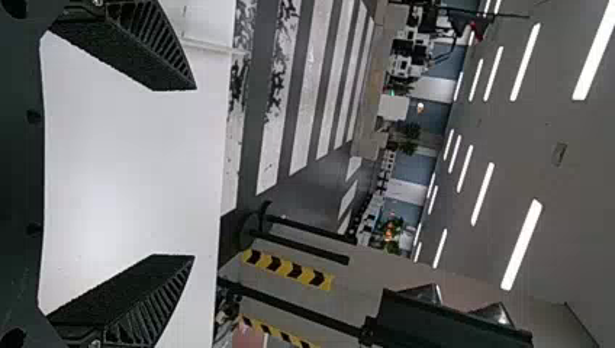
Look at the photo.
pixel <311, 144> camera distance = 387 cm
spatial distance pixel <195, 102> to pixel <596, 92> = 390 cm
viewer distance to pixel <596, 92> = 299 cm
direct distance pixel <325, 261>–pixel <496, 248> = 316 cm
